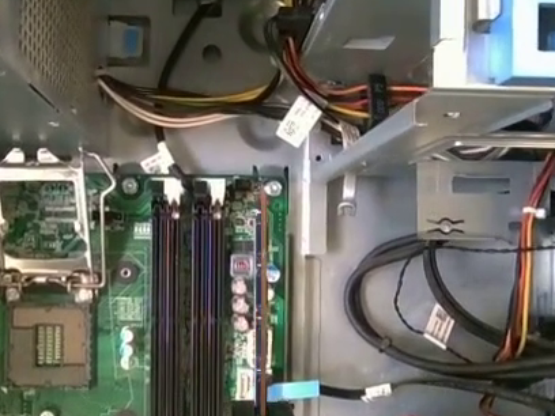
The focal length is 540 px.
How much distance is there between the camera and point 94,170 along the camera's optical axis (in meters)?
0.255

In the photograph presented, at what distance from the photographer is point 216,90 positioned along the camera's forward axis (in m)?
0.283

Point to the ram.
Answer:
[259,326]

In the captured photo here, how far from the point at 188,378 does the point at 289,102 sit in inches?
5.88

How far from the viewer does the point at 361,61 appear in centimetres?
24.8

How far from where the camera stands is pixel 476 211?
9.56 inches

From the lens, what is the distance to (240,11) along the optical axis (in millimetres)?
289

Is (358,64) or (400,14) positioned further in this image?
(358,64)

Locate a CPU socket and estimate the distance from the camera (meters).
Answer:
(46, 286), 0.252 meters

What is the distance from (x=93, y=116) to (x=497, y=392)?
0.223m

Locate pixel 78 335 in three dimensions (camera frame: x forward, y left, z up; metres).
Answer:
(0.252, 0.098, -0.062)

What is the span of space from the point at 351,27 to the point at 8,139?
14.5cm

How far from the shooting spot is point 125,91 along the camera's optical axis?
256 millimetres

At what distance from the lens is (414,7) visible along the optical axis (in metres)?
0.195

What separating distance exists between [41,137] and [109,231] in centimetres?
6.3

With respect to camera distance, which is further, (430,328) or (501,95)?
(430,328)

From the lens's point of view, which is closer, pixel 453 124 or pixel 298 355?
pixel 453 124

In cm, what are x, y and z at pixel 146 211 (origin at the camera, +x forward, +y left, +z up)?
(26.4, 6.6, -0.2)

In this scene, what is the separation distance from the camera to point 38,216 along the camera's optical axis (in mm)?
257
